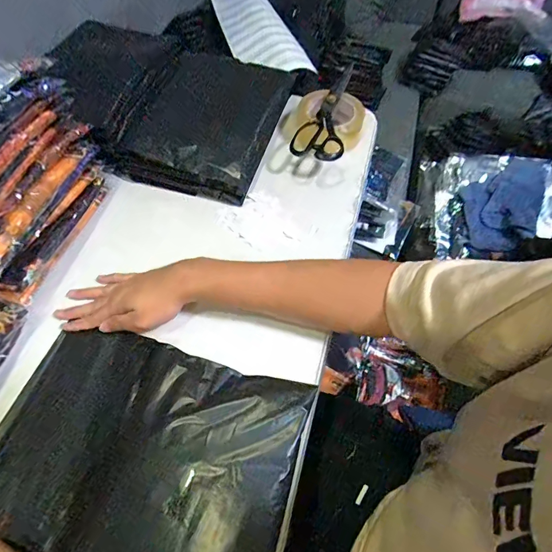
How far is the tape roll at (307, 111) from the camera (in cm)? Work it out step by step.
Endpoints: (283, 121), (364, 120)
Physical size ≈ 13.7 cm
Apparent size = √((364 - 283)² + (121 - 120)²) = 81 px
Focal length ≈ 390 px
Depth = focal length × physical size / apparent size = 390 × 13.7 / 81 = 66.0 cm
